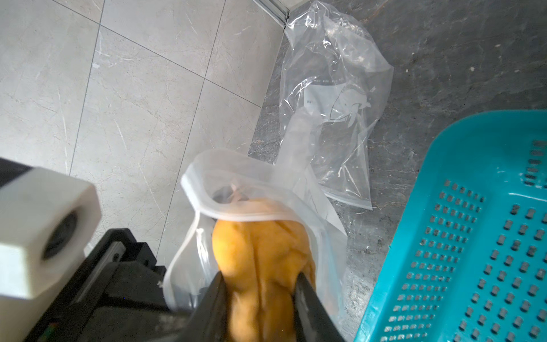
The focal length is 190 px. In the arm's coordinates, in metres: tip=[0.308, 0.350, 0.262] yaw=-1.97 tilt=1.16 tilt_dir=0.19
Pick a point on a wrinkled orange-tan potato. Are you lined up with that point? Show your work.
Wrinkled orange-tan potato: pixel (260, 245)
Spot straight below the gripper: (387, 272)
Error right in the image ≈ 0.017 m (measured in the arm's xy plane; from this camera angle, the point appears left of the landing spot)
Error up in the image ≈ 0.015 m
Image right, in the arm's axes = (cos(yaw), sin(yaw)) = (cos(-1.97), sin(-1.97)) = (-0.389, -0.921)
Image up, in the arm's axes = (-sin(yaw), cos(yaw)) = (0.921, -0.389)
Move = error right × image right + error up × image up = 0.017 × (-0.389, -0.921) + 0.015 × (0.921, -0.389) = (0.007, -0.021) m
New position = tip + move = (0.308, 0.350) + (0.007, -0.021) = (0.315, 0.329) m
Length of the move = √(0.007² + (-0.021)²) = 0.022 m
Lined up (within 0.02 m)? 0.022 ≥ 0.02, so no
